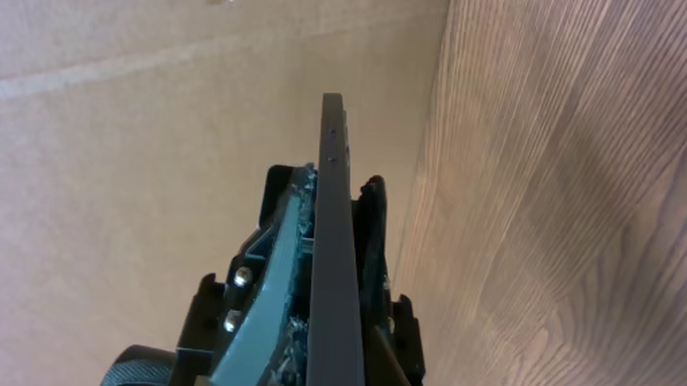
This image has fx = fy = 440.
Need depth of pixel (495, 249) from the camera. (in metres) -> Roughly 0.520 metres from the viewpoint.
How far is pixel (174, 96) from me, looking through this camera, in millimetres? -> Around 381 millimetres.
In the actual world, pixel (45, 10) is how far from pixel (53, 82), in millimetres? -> 57 millimetres or so.
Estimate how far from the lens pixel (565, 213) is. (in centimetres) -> The depth is 40.5 centimetres.
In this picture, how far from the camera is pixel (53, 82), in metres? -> Close to 0.333 metres.
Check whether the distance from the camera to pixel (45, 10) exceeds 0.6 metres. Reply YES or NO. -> NO
